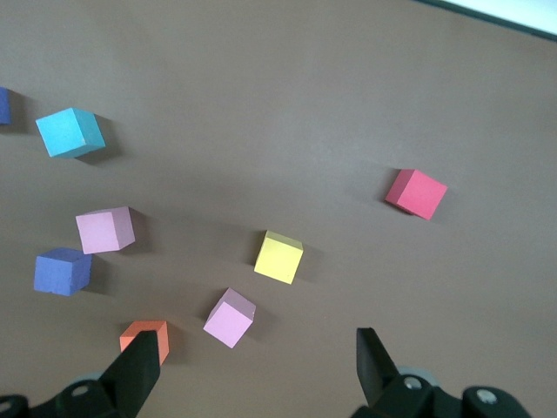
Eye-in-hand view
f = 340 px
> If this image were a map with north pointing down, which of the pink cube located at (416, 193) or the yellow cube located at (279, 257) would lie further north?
the yellow cube
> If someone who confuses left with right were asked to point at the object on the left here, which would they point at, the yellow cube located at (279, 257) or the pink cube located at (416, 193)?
the pink cube
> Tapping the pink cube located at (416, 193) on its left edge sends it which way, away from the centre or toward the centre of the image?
away from the centre
